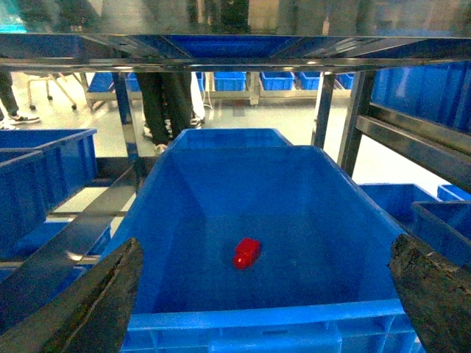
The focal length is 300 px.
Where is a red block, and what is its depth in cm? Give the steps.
Location: (246, 252)
Opposite edges: (242, 270), (251, 238)
Span in pixels = √((251 - 242)² + (270 - 238)²) = 33 px
Real span ≈ 6.0 cm
Distance from the camera = focal length × real span / span in pixels = 300 × 6.0 / 33 = 54.5 cm
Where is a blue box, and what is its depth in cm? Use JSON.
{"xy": [257, 318], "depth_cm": 22.9}
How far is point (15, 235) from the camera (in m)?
0.614
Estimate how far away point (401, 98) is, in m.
0.873
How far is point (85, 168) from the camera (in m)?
0.952
